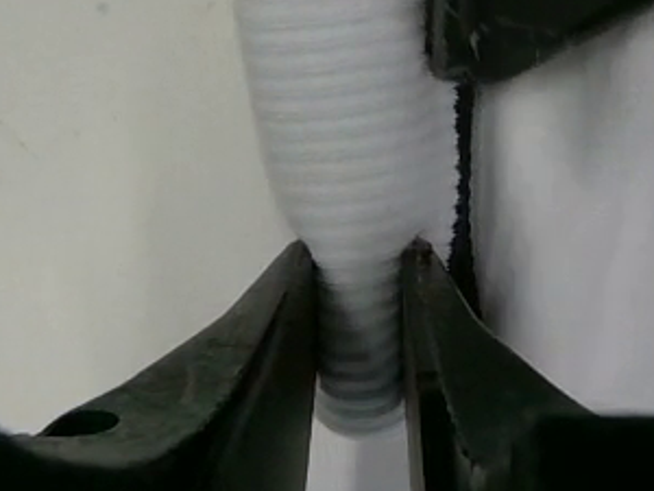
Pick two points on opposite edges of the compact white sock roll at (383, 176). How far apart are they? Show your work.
Physical size ≈ 2.9 cm
Opposite edges: (277, 196), (455, 164)
Size in pixels = √((455 - 277)² + (196 - 164)²) = 181 px
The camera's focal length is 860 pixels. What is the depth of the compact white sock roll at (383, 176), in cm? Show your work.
Depth = focal length × physical size / size in pixels = 860 × 2.9 / 181 = 13.8 cm
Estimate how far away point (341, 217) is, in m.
0.13
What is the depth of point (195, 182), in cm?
17.0
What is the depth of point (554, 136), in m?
0.16
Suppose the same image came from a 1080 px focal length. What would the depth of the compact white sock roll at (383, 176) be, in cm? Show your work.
Depth = focal length × physical size / size in pixels = 1080 × 2.9 / 181 = 17.3 cm
